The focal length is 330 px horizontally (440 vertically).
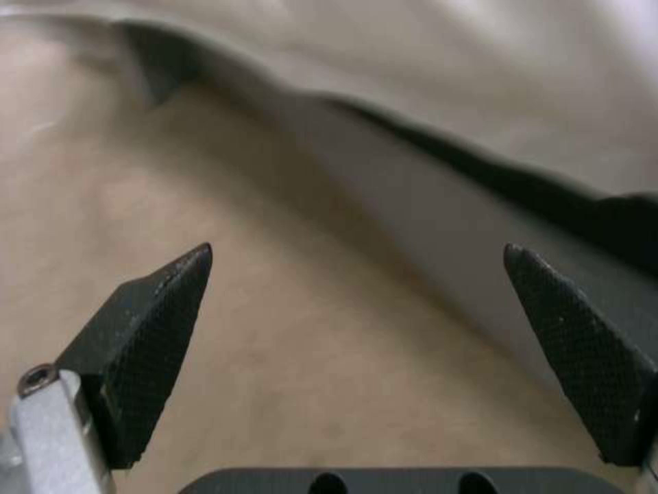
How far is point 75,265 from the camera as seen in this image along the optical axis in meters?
0.547

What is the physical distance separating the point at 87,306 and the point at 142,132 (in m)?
0.284

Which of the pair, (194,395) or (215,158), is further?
(215,158)

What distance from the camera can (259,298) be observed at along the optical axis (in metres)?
0.510

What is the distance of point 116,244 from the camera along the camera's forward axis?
56.2cm

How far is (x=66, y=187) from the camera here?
613mm

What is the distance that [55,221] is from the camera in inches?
22.99

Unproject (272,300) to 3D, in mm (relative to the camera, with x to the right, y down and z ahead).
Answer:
(-86, 57, 508)

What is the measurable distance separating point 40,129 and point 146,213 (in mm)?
317

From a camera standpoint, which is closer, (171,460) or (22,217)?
(171,460)

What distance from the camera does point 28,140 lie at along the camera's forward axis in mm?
666

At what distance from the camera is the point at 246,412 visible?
445mm

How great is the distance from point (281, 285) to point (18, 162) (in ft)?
1.868

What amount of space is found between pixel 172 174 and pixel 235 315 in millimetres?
262

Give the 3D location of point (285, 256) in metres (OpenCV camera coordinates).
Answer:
(-0.070, 0.008, 0.536)

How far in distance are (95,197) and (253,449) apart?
1.493ft

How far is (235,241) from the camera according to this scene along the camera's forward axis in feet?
1.821

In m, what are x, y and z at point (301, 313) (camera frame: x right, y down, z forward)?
(-0.041, 0.070, 0.497)

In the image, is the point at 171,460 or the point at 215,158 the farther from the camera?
the point at 215,158

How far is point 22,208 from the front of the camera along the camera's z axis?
59.7 centimetres

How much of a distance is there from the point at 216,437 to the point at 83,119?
23.01 inches
